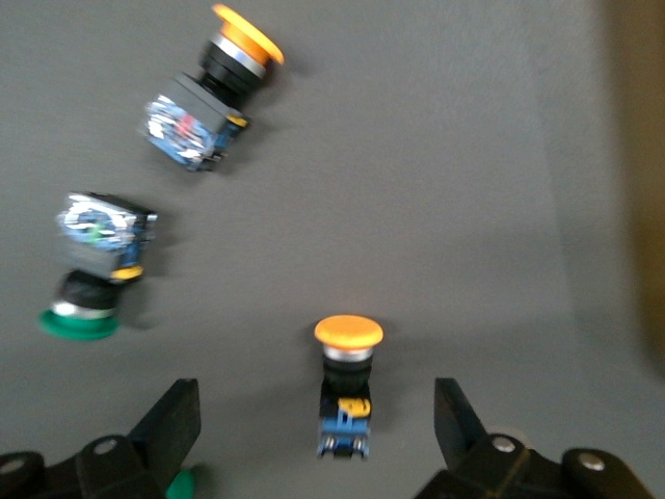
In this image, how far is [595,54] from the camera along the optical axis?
0.22 meters

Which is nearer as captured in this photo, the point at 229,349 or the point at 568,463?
the point at 568,463

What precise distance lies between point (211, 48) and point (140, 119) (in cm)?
6.4

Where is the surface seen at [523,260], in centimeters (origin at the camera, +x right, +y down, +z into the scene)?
(11.4, 0.6, 24.4)

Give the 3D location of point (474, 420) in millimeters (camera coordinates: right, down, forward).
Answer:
(41, 50, 117)

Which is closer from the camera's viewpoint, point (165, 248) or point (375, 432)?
point (165, 248)

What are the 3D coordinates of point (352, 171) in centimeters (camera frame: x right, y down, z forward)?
(1.0, -4.7, 23.4)

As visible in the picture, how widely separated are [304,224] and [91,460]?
0.529 ft

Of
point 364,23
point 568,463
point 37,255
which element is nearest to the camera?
point 568,463

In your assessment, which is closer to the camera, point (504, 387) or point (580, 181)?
point (580, 181)

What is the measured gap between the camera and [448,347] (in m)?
0.25

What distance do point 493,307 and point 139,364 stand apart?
22.5 centimetres

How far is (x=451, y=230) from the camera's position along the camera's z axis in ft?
0.79

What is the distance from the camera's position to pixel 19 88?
0.23 m

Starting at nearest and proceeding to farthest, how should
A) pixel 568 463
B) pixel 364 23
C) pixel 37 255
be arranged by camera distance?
pixel 568 463, pixel 364 23, pixel 37 255

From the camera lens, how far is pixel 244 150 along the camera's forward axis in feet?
0.76

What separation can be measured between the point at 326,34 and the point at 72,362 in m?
0.25

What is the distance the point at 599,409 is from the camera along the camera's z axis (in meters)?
0.26

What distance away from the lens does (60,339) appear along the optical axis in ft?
0.82

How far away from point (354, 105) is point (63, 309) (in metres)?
0.19

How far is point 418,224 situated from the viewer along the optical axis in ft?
0.79

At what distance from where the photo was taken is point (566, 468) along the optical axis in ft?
0.32

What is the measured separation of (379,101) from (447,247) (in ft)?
0.31
